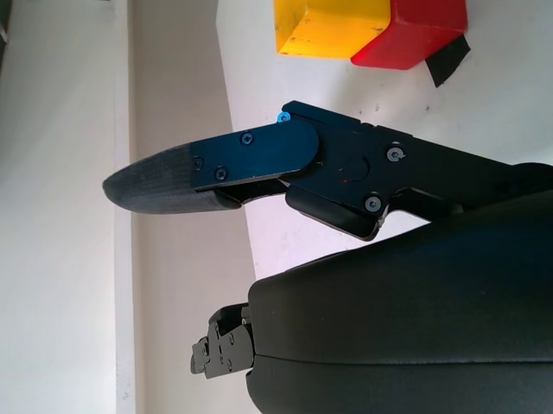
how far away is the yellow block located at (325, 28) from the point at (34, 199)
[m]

~0.472 m

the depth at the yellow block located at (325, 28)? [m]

~0.145 m

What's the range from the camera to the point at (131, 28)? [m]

~0.595 m

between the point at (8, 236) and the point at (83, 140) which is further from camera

the point at (83, 140)

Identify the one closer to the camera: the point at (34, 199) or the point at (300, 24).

the point at (300, 24)

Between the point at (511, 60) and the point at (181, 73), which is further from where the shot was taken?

the point at (181, 73)

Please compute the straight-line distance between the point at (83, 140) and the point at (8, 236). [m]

~0.166 m

